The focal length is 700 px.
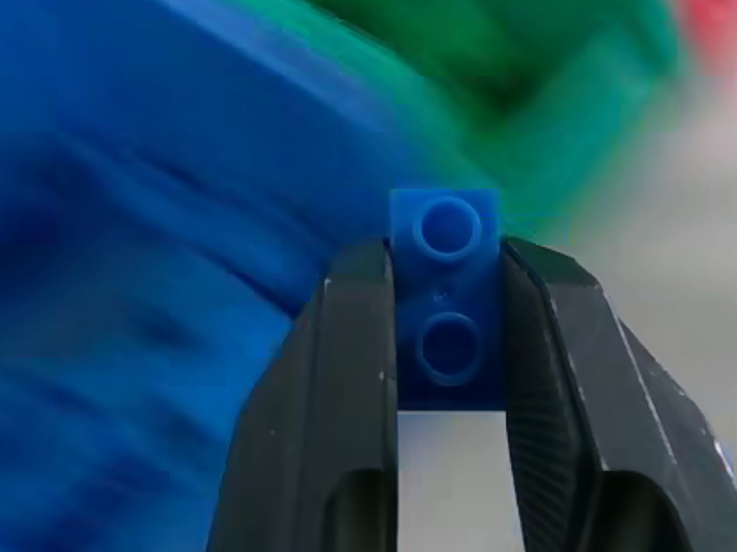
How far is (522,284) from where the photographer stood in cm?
8.2

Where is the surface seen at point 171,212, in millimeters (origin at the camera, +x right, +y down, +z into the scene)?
(-57, -19, 204)

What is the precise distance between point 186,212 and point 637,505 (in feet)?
0.55

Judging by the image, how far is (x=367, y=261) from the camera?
8.6 cm

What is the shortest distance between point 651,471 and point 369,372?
0.03 metres

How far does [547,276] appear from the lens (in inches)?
3.13

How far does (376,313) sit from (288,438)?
0.054 feet

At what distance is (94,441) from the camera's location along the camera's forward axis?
17.3 centimetres

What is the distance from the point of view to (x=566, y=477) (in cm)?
6.2

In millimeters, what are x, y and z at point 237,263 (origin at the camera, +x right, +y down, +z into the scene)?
(-36, -4, 195)

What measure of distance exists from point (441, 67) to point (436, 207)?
0.16 meters

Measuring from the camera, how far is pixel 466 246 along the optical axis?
90 millimetres

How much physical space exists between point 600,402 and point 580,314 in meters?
0.01

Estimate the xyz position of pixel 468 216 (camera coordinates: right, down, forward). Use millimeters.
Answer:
(13, -8, 91)

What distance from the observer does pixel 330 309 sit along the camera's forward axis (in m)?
0.07

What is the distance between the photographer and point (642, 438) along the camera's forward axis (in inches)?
2.36

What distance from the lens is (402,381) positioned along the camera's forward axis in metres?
0.09
